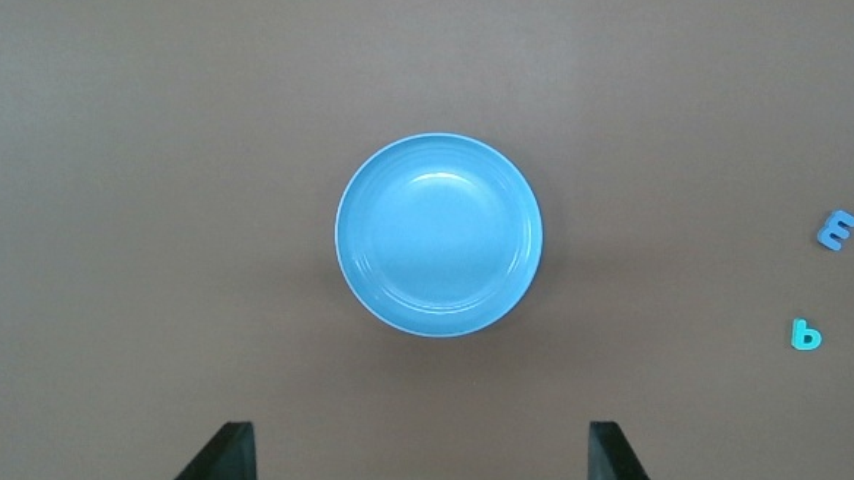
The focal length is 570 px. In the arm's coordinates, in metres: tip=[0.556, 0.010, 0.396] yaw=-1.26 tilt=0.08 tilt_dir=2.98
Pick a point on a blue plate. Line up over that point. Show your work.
Blue plate: at (440, 224)
Going straight down, the gripper lands at: (464, 217)
Offset right in the picture ≈ -0.023 m
Offset up in the picture ≈ -0.006 m
Picture right, in the arm's axes = (cos(yaw), sin(yaw)) = (cos(-1.26), sin(-1.26)) = (0.306, -0.952)
Picture up, in the arm's axes = (-sin(yaw), cos(yaw)) = (0.952, 0.306)
Move = offset right × picture right + offset up × picture up = -0.023 × (0.306, -0.952) + (-0.006) × (0.952, 0.306) = (-0.013, 0.020) m
Target = tip + move = (0.556, 0.010) + (-0.013, 0.020) = (0.543, 0.030) m
Distance to move = √((-0.013)² + 0.020²) = 0.024 m
Lined up to begin with (within 0.02 m)? 0.024 ≥ 0.02, so no
